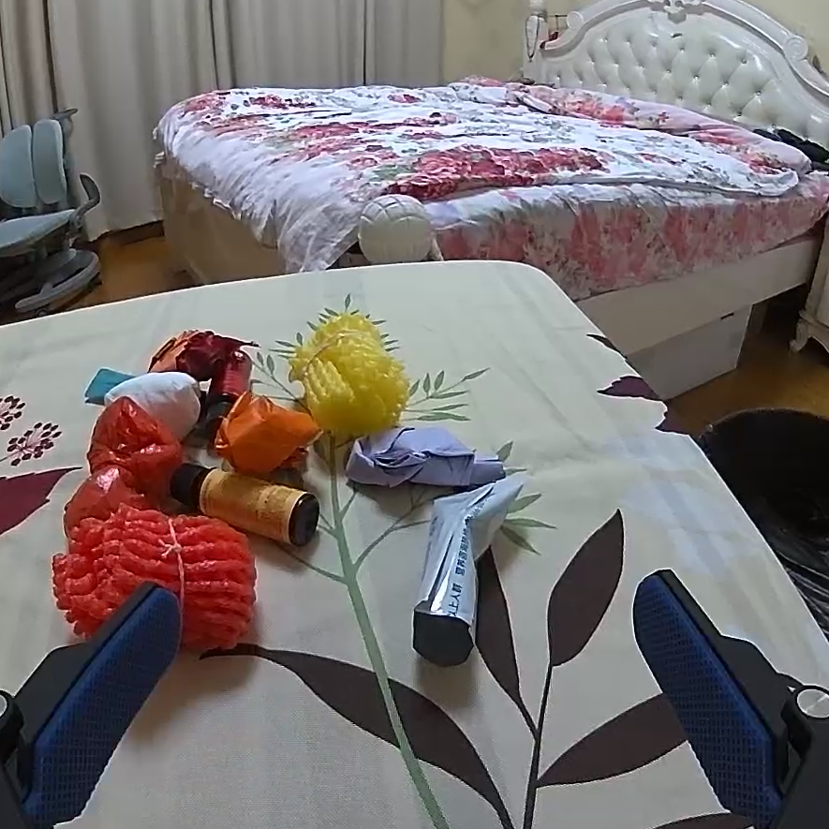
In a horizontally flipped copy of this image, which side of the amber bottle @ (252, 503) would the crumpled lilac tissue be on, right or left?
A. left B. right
A.
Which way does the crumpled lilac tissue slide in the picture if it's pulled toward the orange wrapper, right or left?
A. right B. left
B.
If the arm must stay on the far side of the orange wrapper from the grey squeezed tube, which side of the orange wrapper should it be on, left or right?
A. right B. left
B.
